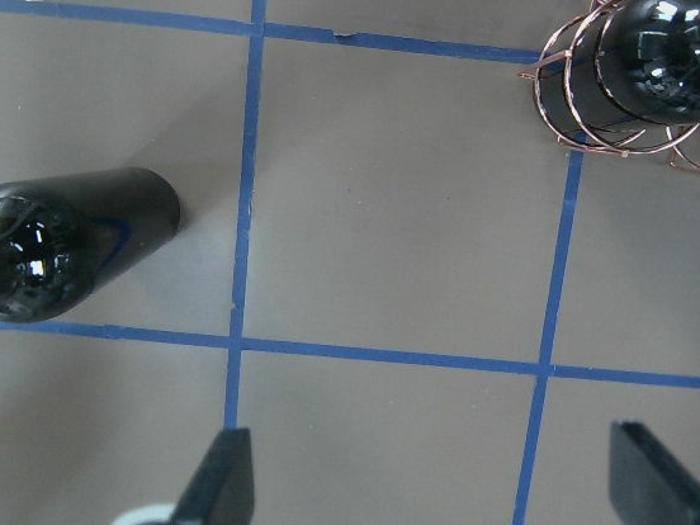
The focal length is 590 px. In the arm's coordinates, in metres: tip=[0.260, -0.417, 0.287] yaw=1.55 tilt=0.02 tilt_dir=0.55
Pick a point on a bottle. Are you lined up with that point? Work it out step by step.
Bottle: pixel (55, 239)
Spot straight below the gripper: (394, 253)
Error right in the image: about -0.169 m
Error up in the image: about 0.039 m
Image right, in the arm's axes = (cos(yaw), sin(yaw)) = (cos(1.55), sin(1.55)) = (0.021, 1.000)
Image up, in the arm's axes = (-sin(yaw), cos(yaw)) = (-1.000, 0.021)
Move = error right * image right + error up * image up = -0.169 * (0.021, 1.000) + 0.039 * (-1.000, 0.021) = (-0.043, -0.168) m
Goal = tip + move = (0.260, -0.417) + (-0.043, -0.168) = (0.217, -0.585) m
Distance to move = sqrt((-0.043)^2 + (-0.168)^2) = 0.173 m
Lined up (within 0.02 m)? 0.173 >= 0.02, so no
